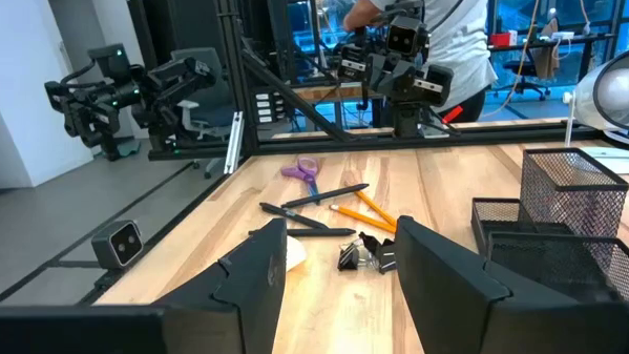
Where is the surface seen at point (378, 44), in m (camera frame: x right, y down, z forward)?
(0.112, -0.232, 0.600)

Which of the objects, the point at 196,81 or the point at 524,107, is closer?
the point at 196,81

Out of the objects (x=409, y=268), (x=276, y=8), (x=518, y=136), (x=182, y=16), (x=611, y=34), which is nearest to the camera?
(x=409, y=268)

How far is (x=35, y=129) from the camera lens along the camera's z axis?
3.305 meters

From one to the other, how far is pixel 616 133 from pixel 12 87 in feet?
13.902

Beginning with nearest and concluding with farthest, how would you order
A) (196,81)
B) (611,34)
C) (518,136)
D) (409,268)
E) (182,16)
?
(409,268)
(518,136)
(196,81)
(182,16)
(611,34)

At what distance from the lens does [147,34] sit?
335.3 cm

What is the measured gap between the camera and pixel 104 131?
0.678m

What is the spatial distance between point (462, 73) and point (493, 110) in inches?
124.23

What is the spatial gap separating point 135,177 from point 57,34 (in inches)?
69.19

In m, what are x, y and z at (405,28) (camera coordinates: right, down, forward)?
(0.141, -0.229, 0.528)

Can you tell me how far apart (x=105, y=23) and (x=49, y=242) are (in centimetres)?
245.4

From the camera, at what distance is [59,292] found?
5.750 feet

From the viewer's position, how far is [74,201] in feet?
9.490

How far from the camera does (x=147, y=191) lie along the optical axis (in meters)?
2.865

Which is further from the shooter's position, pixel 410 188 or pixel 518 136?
pixel 518 136

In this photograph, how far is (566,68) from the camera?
3.517 m

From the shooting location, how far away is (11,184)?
334.0 cm

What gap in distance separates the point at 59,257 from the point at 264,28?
83.62 inches

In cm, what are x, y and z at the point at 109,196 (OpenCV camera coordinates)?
(-174.4, 17.0, 289.3)

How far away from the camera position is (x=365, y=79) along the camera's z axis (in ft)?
1.822

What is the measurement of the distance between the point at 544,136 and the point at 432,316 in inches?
29.20

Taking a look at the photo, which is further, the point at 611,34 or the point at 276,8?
the point at 611,34
